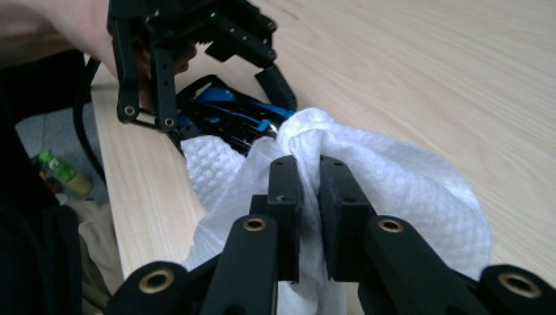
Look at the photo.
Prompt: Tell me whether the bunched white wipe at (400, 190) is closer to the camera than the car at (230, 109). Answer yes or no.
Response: Yes

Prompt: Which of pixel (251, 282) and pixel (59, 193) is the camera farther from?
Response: Pixel (59, 193)

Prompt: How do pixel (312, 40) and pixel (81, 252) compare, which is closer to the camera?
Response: Pixel (81, 252)

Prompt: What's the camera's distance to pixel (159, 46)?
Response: 7 inches

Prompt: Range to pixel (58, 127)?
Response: 52 inches

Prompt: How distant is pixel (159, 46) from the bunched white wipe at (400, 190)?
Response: 6 inches

